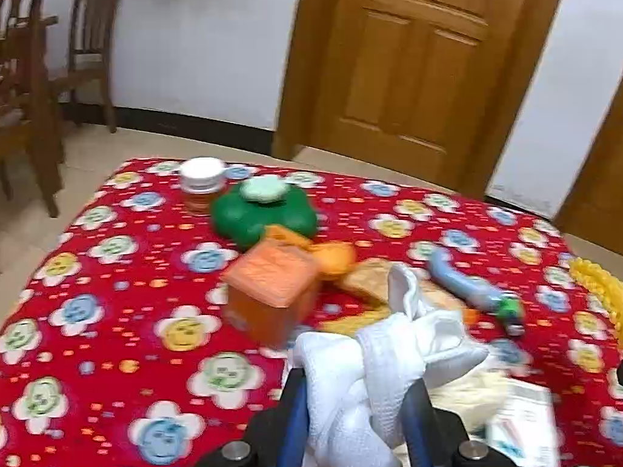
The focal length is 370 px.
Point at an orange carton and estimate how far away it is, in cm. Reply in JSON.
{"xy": [271, 294], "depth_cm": 20.7}
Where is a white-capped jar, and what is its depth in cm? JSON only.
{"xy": [202, 182], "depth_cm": 29.4}
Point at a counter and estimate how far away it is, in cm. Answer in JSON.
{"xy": [80, 369], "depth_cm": 17.8}
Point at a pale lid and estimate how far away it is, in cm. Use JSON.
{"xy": [264, 187], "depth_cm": 30.2}
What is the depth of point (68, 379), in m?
0.170
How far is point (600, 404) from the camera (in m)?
0.246
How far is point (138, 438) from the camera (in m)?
0.163
